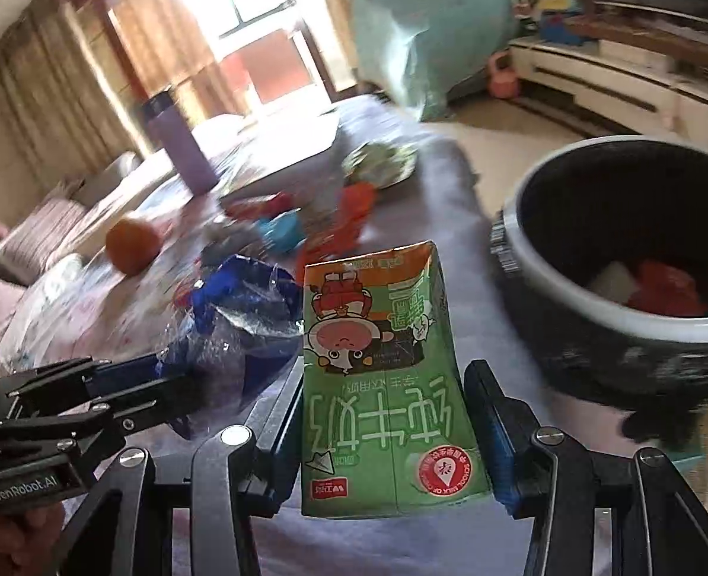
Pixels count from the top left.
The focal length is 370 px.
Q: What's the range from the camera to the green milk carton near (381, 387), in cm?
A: Roughly 9.7 cm
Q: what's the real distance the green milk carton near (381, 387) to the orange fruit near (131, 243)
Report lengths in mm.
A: Roughly 467 mm
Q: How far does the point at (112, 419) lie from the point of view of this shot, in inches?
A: Roughly 5.1 in
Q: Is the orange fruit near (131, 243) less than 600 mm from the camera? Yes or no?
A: Yes
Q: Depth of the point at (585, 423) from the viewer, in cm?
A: Roughly 16.8 cm
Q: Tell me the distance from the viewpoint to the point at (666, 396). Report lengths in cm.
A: Roughly 12.2 cm
